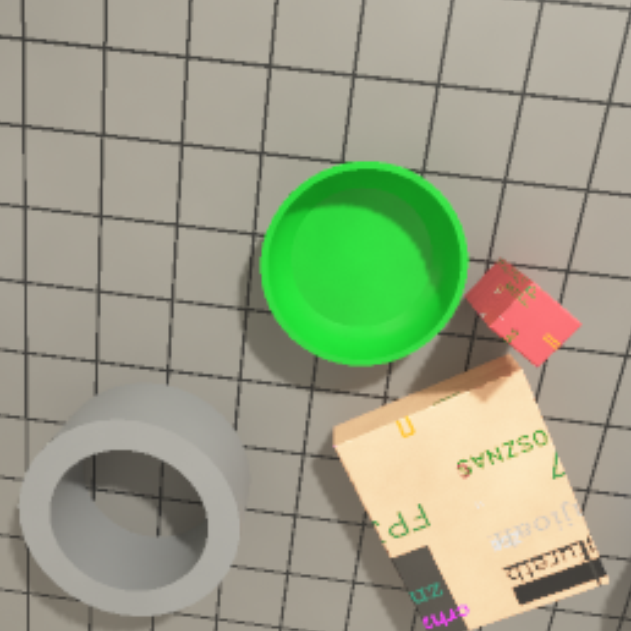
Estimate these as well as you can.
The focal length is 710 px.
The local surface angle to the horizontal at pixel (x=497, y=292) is 90°.
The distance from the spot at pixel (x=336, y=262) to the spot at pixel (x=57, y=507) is 17.9 cm.
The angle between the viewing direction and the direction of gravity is 15°.
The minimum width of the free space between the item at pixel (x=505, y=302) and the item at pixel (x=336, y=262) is 0.8 cm.
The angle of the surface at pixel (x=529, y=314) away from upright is 89°.
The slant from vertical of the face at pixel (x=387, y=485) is 90°.
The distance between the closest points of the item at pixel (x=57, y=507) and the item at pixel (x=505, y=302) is 13.3 cm.
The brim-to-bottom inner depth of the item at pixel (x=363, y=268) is 2.1 cm.
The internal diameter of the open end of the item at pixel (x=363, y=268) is 8.4 cm.
